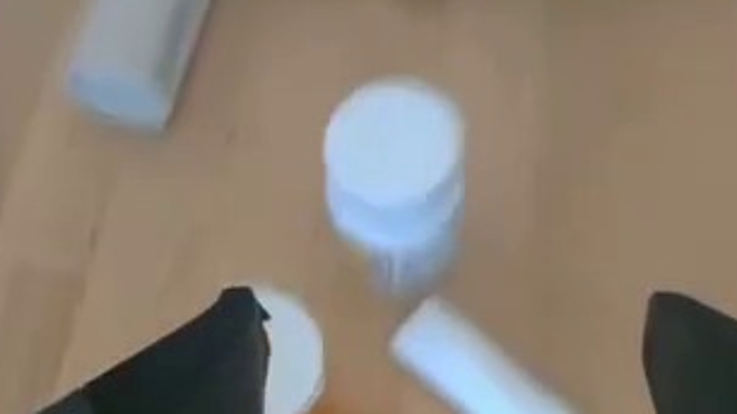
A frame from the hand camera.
depth to the white tube at (490, 388) = 28.8 centimeters.
distance camera to pixel (372, 138) = 24.9 centimeters.
distance camera to pixel (429, 222) = 25.9 centimeters.
measured distance pixel (249, 208) to the white tube at (490, 388) = 13.1 centimeters.
